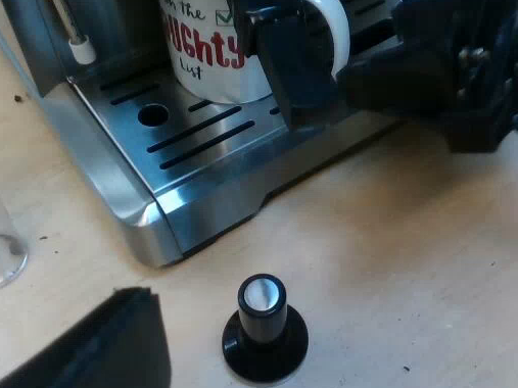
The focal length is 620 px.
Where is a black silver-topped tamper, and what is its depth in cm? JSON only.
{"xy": [266, 334], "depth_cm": 32.4}
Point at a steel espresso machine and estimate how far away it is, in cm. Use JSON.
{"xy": [182, 163], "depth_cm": 36.8}
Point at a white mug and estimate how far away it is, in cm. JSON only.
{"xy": [209, 65], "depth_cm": 37.1}
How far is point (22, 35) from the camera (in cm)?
36.7
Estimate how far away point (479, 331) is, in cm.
37.8
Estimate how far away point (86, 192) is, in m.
0.42
